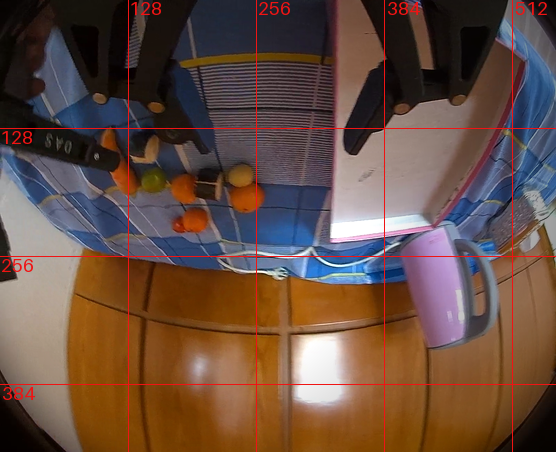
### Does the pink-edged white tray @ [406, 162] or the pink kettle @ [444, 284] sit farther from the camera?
That's the pink kettle.

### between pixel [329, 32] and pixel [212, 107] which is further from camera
Probably pixel [212, 107].

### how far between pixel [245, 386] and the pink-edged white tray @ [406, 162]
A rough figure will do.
Straight line: 54 centimeters.

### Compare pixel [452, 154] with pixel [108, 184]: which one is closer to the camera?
That's pixel [452, 154].

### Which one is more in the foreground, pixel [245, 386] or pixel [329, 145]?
Pixel [329, 145], I think.

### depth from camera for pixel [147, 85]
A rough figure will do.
I'd say 5 centimeters.

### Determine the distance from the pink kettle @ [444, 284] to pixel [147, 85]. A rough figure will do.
Around 44 centimeters, point to point.

